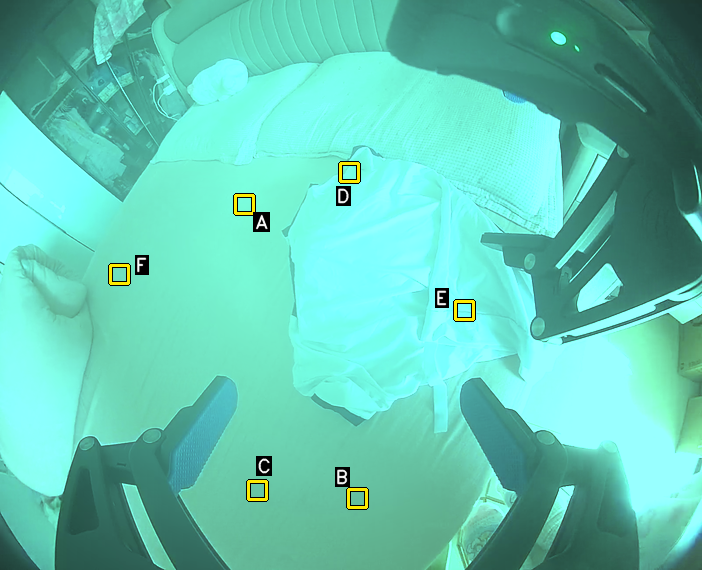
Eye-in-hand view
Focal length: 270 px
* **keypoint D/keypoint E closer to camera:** keypoint E
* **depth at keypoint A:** 50.1cm
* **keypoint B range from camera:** 27.2cm
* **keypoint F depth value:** 58.0cm
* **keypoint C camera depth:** 30.3cm
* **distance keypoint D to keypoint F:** 69.3cm
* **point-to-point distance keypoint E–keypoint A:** 44.9cm
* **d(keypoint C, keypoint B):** 14.7cm
